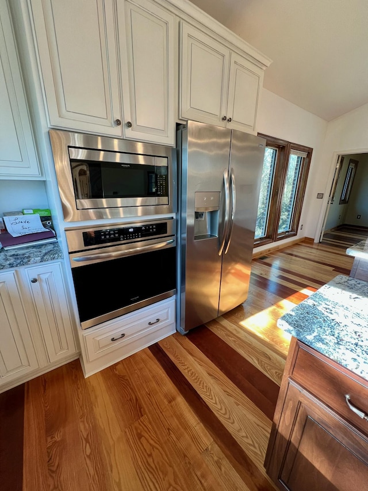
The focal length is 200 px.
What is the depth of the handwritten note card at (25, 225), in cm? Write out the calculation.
Opposite edges: (3, 217), (48, 231)
Physical span ≈ 33.9 cm
Span in pixels = √((48 − 3)² + (231 − 217)²) = 47 px
Distance from the camera = focal length × physical span ÷ span in pixels = 200 × 33.9 ÷ 47 = 144.3 cm
